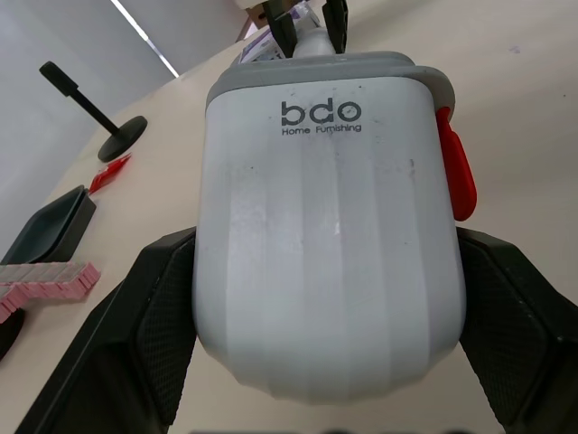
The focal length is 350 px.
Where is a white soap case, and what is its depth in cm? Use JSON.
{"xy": [330, 227], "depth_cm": 7.4}
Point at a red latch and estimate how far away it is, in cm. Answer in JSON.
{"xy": [454, 163], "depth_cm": 9.5}
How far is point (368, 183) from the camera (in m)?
0.077
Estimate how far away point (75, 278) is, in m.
0.309
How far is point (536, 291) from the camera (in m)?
0.063
